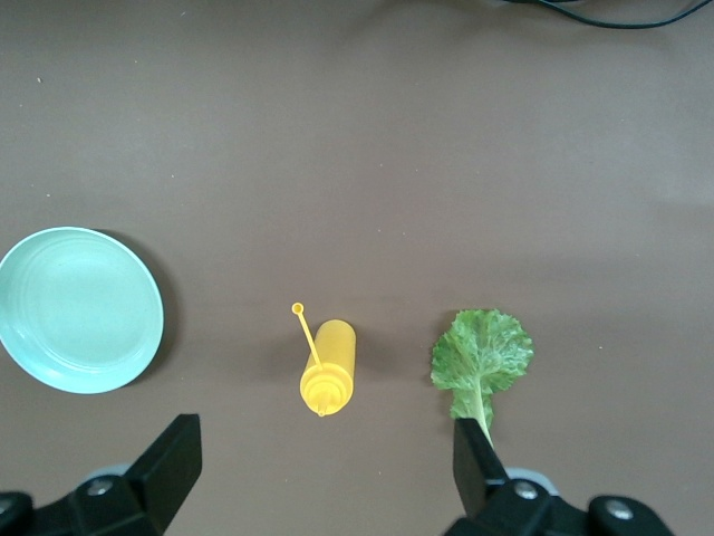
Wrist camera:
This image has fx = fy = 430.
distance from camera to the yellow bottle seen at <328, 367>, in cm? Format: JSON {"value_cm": 38}
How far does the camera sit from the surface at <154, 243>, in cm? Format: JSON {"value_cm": 51}
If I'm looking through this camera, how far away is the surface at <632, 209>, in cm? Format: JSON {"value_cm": 49}
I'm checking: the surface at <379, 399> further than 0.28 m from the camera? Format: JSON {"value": true}
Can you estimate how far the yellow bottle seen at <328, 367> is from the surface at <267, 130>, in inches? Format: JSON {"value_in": 11}
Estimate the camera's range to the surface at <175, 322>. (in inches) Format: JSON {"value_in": 21}
